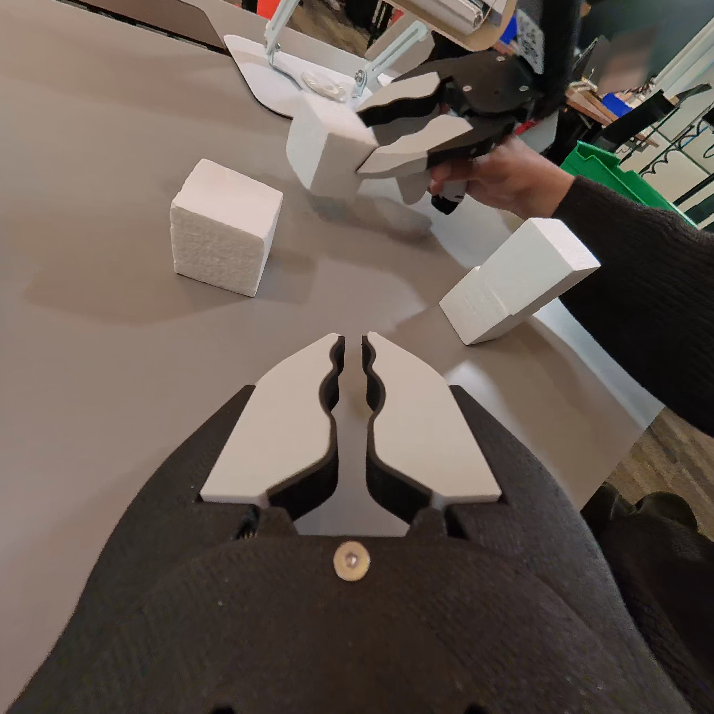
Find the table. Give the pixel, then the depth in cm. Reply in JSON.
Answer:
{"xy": [96, 367], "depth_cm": 14.3}

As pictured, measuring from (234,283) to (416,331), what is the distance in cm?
14.2

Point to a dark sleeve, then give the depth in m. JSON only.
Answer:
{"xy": [649, 293], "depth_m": 0.269}

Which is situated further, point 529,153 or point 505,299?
point 529,153

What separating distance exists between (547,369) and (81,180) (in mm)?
401

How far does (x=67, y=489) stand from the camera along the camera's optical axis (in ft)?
0.39

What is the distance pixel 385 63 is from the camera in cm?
40.4

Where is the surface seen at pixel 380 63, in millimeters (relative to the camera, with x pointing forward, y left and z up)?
(409, -32, 402)

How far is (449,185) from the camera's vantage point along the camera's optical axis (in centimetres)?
31.3

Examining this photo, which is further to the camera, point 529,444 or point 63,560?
point 529,444

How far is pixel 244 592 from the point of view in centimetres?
4.6

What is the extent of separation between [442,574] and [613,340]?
362 millimetres

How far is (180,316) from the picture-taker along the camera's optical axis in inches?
6.80

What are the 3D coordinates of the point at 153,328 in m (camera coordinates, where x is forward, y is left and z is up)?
(0.163, 0.111, 0.015)

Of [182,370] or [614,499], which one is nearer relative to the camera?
[182,370]

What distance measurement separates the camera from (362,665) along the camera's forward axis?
0.130 feet

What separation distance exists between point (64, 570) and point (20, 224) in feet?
0.57

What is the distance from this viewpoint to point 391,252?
29.2 cm

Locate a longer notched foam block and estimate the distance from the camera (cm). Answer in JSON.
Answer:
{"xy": [517, 278], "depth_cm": 21.3}

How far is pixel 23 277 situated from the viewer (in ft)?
0.49
